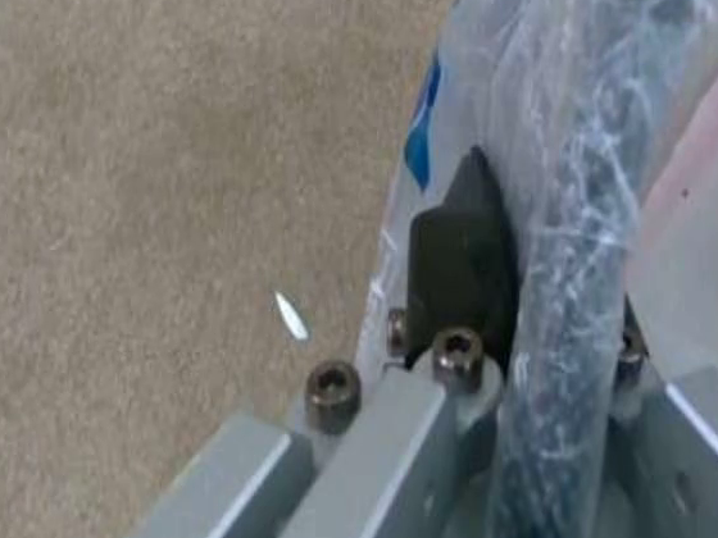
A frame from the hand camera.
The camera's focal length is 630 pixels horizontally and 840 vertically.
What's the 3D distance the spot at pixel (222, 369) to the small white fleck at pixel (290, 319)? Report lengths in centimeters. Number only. 5
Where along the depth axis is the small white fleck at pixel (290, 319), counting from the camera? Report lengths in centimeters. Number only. 40
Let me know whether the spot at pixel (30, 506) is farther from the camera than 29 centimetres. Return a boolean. True
